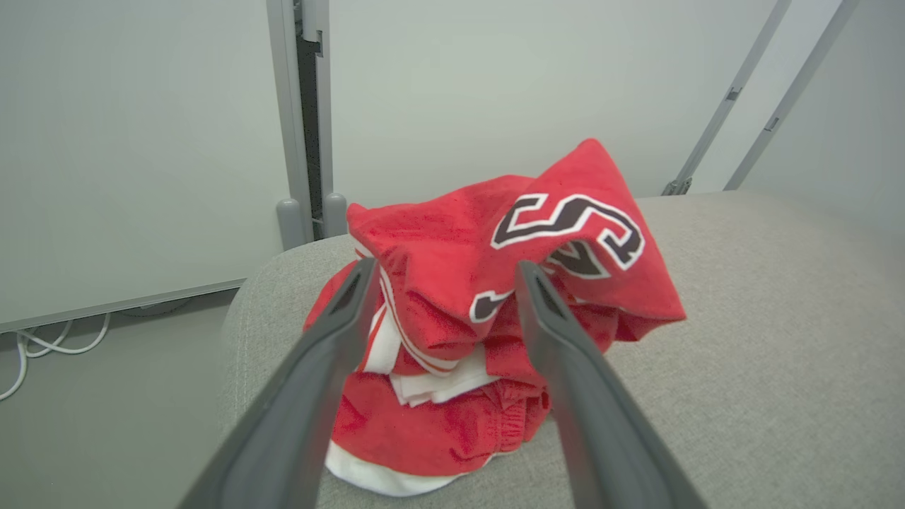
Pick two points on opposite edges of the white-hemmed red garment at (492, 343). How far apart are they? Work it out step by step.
Real span ≈ 14.4 cm
Endpoints: (452, 192), (520, 445)
Apparent span = √((520 − 452)² + (445 − 192)²) = 262 px
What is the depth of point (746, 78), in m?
0.860
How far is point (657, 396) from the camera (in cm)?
24.0
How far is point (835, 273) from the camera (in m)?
0.425
